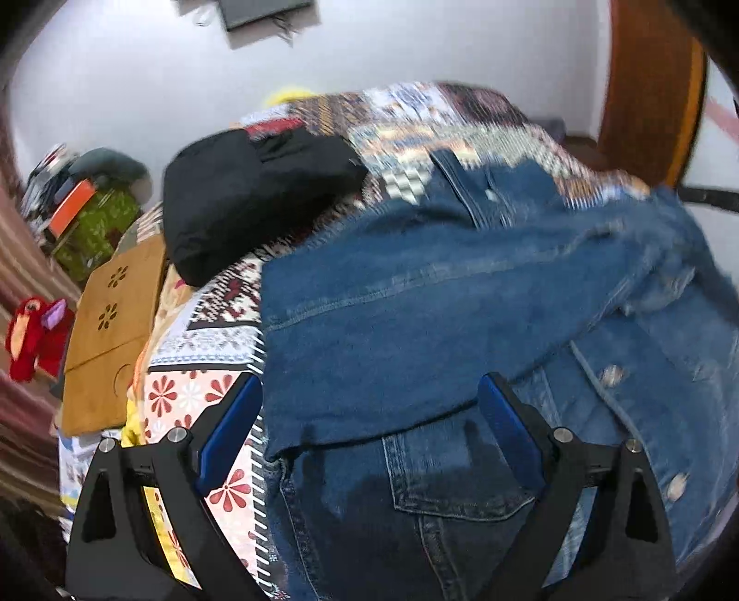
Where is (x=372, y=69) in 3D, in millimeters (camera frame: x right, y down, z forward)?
(4, -1062, 1001)

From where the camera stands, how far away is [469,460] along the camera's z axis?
0.139m

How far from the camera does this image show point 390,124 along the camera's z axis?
1.559 feet

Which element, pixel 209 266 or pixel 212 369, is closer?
pixel 212 369

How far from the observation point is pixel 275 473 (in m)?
0.159

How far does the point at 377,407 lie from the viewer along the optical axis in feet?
0.551

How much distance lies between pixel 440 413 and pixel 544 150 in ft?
1.927

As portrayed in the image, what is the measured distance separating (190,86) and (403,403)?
1469 millimetres

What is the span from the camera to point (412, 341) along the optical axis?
0.190 metres

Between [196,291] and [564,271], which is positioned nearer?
[564,271]

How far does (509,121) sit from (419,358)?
0.656 metres

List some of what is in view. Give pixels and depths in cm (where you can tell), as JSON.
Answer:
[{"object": "patchwork bedspread", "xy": [195, 393], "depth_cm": 19.6}, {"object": "blue denim jacket", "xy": [415, 301], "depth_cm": 21.1}, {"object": "black garment", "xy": [240, 194], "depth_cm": 25.1}, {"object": "red toy", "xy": [32, 337]}, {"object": "wooden board", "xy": [110, 332]}]

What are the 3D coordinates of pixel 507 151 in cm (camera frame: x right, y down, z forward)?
(25.4, -27.5, 43.5)

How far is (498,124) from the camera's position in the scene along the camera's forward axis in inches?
20.31

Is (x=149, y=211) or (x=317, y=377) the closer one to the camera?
(x=317, y=377)

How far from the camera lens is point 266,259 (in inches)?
12.23

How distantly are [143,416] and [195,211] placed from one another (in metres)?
0.221

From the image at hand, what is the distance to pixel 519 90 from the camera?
1145 mm
